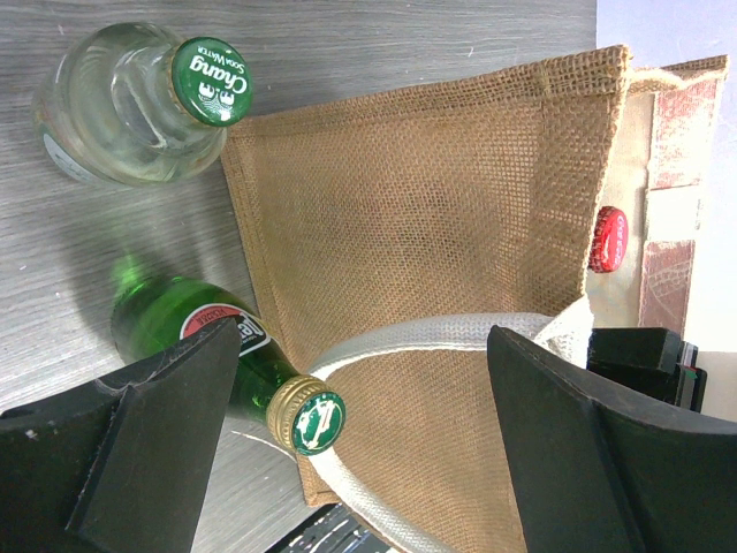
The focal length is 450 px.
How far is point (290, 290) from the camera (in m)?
0.328
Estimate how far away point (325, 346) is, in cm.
31.2
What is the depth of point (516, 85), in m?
0.160
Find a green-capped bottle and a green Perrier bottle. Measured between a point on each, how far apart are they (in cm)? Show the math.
Green-capped bottle: pixel (134, 110), depth ≈ 15.4 cm
Green Perrier bottle: pixel (159, 311), depth ≈ 22.9 cm
Difference across the image ≈ 7.9 cm
Depth difference = 22.9 − 15.4 = 7.5 cm
Distance = √(difference across the image² + depth difference²) = √(7.9² + 7.5²) = 10.9 cm
